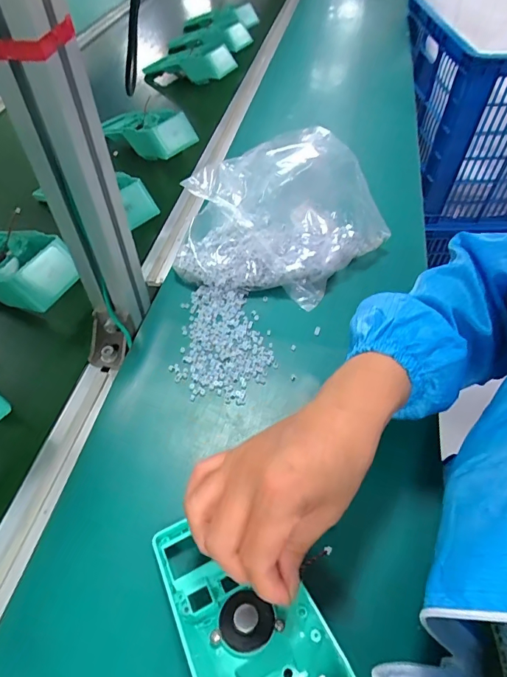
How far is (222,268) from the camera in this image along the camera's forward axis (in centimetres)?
47.2

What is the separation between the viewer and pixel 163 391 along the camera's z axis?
39.4 centimetres

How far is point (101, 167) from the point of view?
31.5 centimetres

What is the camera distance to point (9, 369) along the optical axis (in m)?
0.428

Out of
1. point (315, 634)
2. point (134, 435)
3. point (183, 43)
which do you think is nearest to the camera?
point (315, 634)

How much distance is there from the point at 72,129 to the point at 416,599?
15.61 inches

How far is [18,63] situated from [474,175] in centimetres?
104.6

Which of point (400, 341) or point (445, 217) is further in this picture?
point (445, 217)

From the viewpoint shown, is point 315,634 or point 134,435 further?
point 134,435

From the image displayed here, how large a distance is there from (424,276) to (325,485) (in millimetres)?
201

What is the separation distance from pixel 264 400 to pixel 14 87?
0.968ft

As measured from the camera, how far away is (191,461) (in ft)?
1.185

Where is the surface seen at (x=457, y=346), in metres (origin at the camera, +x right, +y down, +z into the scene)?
(0.138, 0.006, 0.286)

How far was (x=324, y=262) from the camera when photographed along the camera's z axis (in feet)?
1.562

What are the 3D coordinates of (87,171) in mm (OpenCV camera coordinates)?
(-119, -119, 302)

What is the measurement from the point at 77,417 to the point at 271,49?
99.5cm

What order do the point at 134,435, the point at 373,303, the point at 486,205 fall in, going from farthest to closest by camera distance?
1. the point at 486,205
2. the point at 134,435
3. the point at 373,303

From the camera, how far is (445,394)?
0.303 meters

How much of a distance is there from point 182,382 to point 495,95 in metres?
0.890

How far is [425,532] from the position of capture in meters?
0.323

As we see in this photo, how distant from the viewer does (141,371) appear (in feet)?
1.321

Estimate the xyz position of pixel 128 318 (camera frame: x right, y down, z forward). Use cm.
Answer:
(-12.2, -1.9, 41.2)

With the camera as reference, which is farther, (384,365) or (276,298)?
(276,298)
